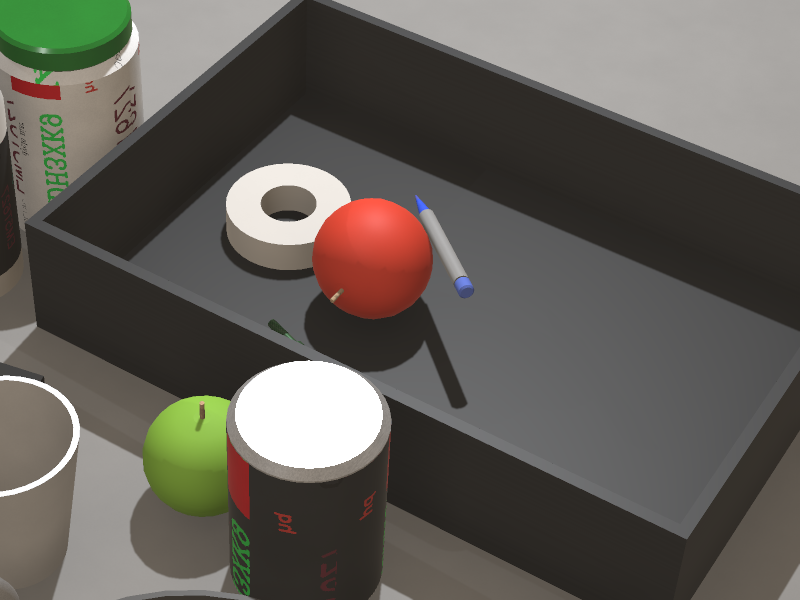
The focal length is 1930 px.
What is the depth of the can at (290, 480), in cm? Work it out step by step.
Real span ≈ 7.2 cm
Opposite edges: (228, 480), (387, 480)
Apparent span = 387 - 228 = 159 px
Depth = focal length * real span / apparent span = 1930 * 7.2 / 159 = 87.4 cm
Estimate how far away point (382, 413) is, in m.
0.86
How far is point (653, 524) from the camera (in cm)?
87.1
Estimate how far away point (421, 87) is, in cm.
115.1
